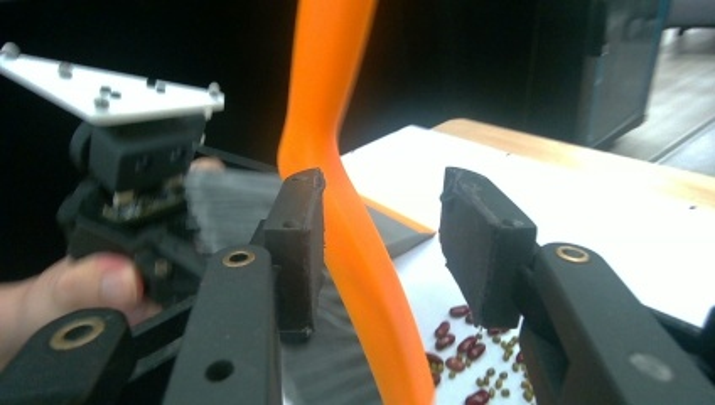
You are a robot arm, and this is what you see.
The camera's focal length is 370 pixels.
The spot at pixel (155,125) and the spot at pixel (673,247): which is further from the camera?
spot at pixel (673,247)
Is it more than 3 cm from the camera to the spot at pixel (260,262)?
yes
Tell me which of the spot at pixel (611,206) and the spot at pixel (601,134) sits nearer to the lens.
spot at pixel (611,206)
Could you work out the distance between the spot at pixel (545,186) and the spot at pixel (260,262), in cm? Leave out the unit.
41.4
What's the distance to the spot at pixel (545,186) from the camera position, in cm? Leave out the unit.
41.2
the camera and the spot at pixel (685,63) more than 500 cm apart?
no
